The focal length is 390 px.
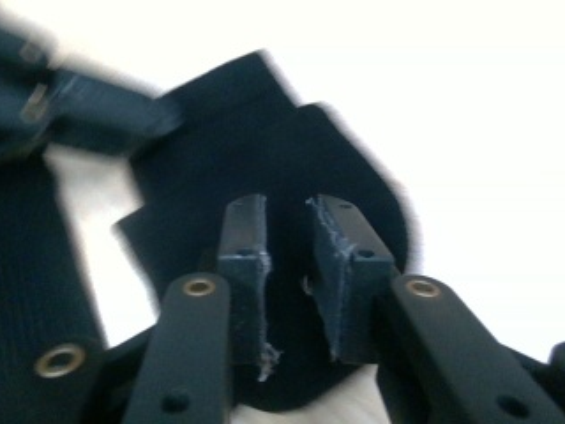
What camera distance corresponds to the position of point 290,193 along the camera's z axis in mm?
112

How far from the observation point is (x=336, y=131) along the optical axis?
0.405 ft

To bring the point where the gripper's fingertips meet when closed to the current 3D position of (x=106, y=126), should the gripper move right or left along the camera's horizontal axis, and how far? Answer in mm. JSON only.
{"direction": "left", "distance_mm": 49}

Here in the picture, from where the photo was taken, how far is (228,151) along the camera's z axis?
12.1 cm

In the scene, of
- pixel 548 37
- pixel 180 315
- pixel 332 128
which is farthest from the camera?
pixel 548 37

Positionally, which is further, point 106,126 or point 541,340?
point 541,340

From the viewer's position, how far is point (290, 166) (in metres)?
0.116

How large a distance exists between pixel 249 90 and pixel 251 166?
3.4cm

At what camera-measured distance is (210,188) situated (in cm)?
11.3

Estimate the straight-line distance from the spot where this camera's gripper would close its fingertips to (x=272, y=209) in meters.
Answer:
0.008

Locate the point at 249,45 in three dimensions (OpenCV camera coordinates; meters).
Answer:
(-0.013, -0.068, 0.155)

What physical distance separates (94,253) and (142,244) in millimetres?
32

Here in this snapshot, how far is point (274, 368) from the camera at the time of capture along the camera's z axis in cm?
9.5

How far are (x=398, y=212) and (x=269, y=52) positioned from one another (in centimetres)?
8.7

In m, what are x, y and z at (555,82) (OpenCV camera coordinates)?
(0.110, -0.053, 0.165)

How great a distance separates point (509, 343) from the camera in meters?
0.132

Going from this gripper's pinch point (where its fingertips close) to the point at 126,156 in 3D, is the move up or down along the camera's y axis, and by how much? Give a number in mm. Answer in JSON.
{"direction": "up", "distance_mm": 25}

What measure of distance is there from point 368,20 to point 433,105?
0.046 m

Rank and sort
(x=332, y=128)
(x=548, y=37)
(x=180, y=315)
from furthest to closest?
(x=548, y=37) → (x=332, y=128) → (x=180, y=315)

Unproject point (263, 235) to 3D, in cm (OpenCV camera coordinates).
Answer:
(-0.4, 0.5, 8.0)

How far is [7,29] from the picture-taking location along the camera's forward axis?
9.5 cm

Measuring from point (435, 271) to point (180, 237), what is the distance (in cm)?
8.7

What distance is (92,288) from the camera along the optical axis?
0.122m

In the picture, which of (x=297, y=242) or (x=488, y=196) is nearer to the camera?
(x=297, y=242)

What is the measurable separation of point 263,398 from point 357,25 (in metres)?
0.146

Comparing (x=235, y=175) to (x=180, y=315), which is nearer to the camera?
(x=180, y=315)

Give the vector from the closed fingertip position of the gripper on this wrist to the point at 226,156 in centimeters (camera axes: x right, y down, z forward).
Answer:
(-1.7, -2.4, 0.7)
